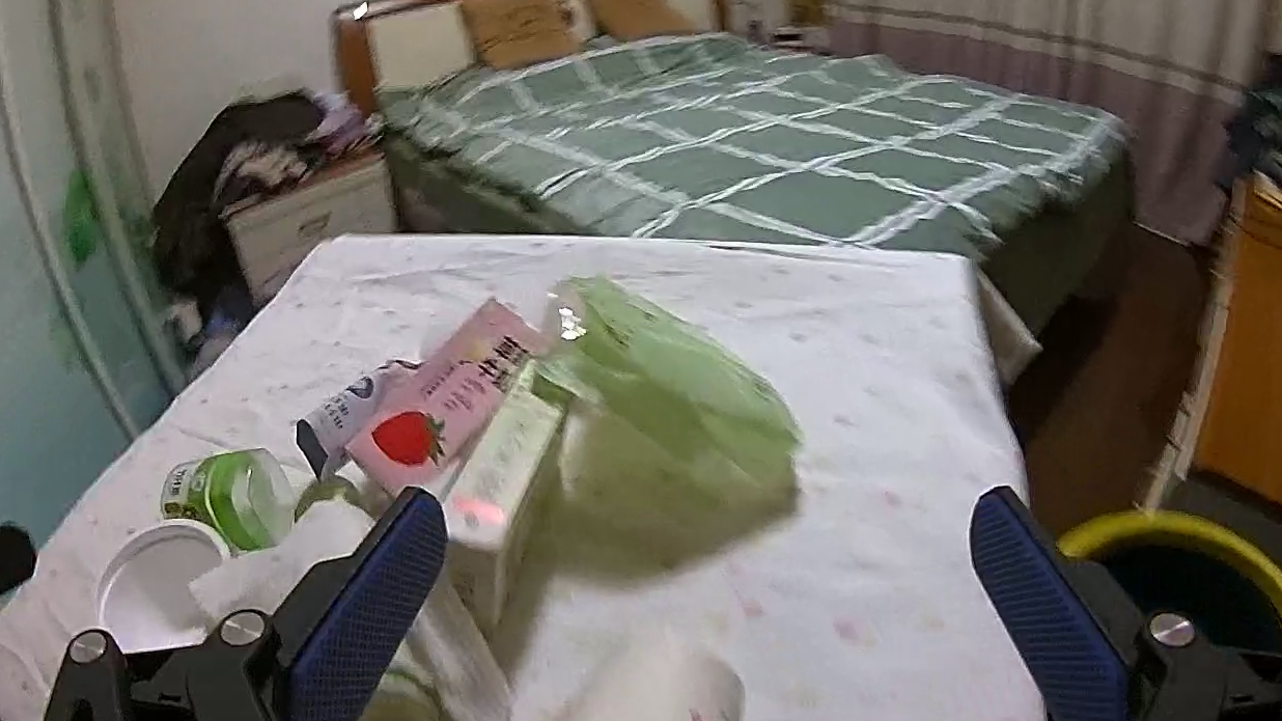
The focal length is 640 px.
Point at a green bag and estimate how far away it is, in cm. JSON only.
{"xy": [681, 386], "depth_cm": 29.0}
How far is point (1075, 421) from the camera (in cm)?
145.0
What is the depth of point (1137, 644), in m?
0.062
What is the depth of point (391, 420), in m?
0.293
